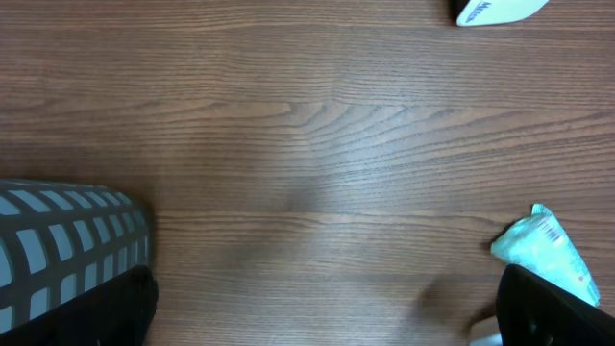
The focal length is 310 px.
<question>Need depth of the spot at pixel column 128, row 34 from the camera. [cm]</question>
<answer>34.6cm.</answer>
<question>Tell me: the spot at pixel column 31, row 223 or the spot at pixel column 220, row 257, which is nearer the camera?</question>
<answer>The spot at pixel column 31, row 223.</answer>
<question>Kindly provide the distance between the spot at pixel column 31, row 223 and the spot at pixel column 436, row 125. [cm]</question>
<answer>36.0cm.</answer>
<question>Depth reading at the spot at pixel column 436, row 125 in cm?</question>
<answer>35.5cm.</answer>
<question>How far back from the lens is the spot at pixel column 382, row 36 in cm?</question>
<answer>35.2cm.</answer>
